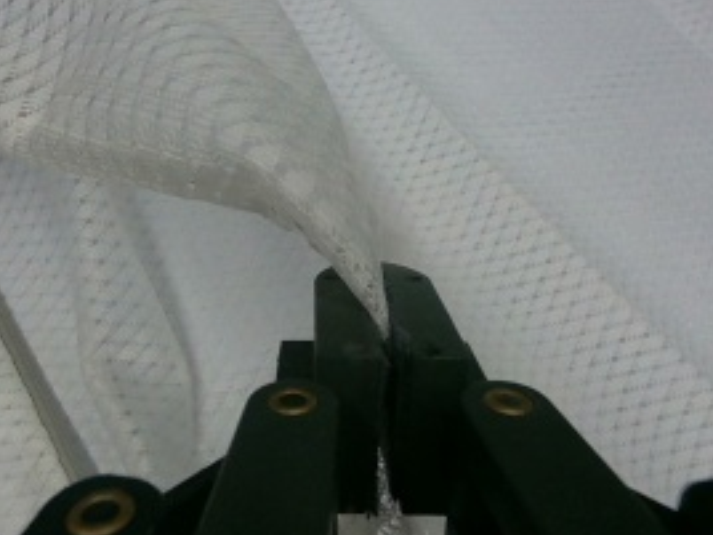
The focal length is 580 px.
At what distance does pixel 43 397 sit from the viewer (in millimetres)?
180

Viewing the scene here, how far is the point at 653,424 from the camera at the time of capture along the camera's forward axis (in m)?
0.21

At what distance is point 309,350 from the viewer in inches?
3.84

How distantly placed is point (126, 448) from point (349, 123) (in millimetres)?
146

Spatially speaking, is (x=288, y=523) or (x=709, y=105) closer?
(x=288, y=523)

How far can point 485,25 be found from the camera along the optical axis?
269mm

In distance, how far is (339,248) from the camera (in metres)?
0.11

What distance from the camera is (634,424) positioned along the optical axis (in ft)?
0.69

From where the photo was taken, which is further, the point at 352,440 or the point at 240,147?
the point at 240,147

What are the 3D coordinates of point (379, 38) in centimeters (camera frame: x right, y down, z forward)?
(0.9, -10.1, 25.7)

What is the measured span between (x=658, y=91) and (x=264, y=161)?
8.53 inches

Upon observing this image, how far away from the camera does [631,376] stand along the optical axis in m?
0.21

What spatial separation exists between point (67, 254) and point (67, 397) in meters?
0.05

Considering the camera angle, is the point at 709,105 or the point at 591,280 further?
the point at 709,105

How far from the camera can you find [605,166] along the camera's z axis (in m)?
0.25

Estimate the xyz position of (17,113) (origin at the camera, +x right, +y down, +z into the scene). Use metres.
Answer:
(-0.094, -0.043, 0.154)

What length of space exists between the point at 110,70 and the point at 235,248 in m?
0.07
